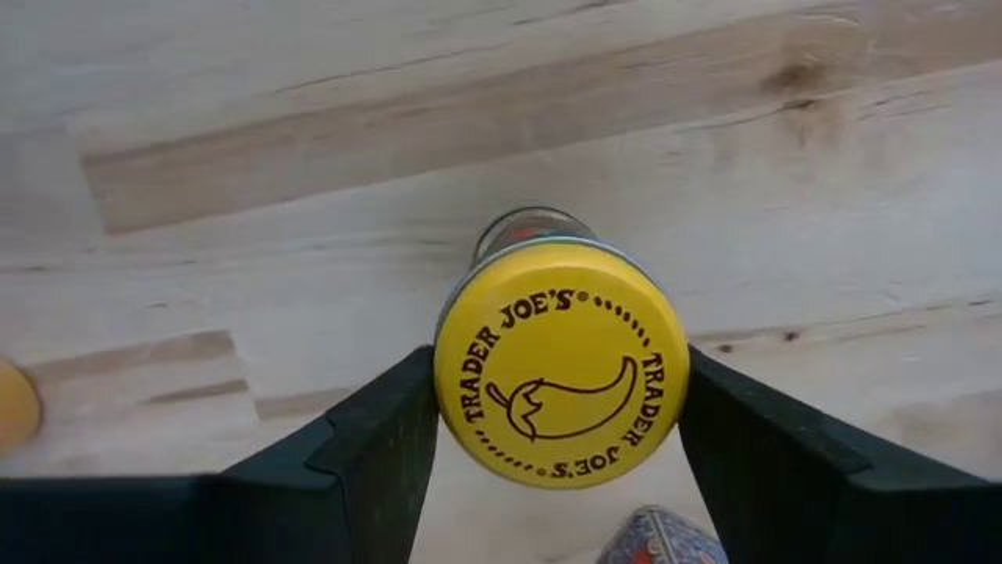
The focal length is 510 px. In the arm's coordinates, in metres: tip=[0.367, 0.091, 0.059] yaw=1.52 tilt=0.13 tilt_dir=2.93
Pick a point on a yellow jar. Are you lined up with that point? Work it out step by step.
Yellow jar: at (561, 351)
Spot straight below the gripper: (560, 371)
Offset right in the image: about -0.002 m
Offset up in the image: about 0.010 m
Image right, in the arm's axes = (cos(yaw), sin(yaw)) = (cos(1.52), sin(1.52)) = (0.051, 0.999)
Image up, in the arm's axes = (-sin(yaw), cos(yaw)) = (-0.999, 0.051)
Move = offset right * image right + offset up * image up = -0.002 * (0.051, 0.999) + 0.010 * (-0.999, 0.051) = (-0.010, -0.001) m
Target = tip + move = (0.367, 0.091) + (-0.010, -0.001) = (0.357, 0.090) m
Length of the move = sqrt((-0.010)^2 + (-0.001)^2) = 0.010 m
Lined up (within 0.02 m)? 0.010 < 0.02, so yes
